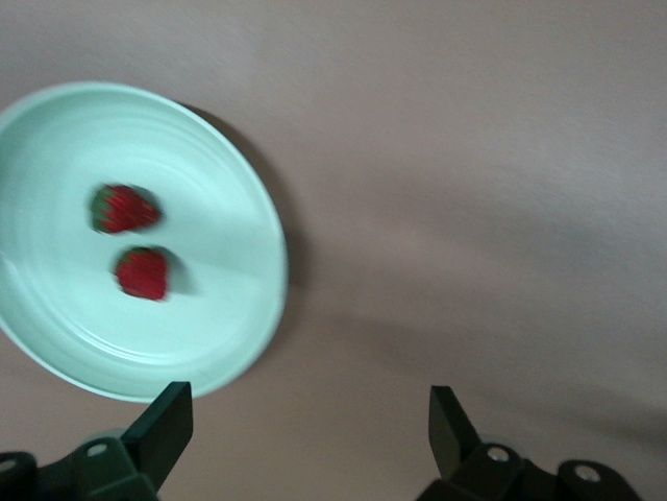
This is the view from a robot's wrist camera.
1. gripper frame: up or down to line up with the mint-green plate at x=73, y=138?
up
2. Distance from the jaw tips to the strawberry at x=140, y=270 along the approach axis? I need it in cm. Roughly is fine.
8
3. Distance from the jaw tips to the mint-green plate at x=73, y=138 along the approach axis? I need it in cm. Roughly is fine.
9
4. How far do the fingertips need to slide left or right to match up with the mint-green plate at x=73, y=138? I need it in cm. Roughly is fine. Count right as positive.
-15
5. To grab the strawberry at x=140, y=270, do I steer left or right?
left
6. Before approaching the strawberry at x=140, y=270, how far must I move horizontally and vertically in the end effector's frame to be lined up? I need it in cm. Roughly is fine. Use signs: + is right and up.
-11, 5
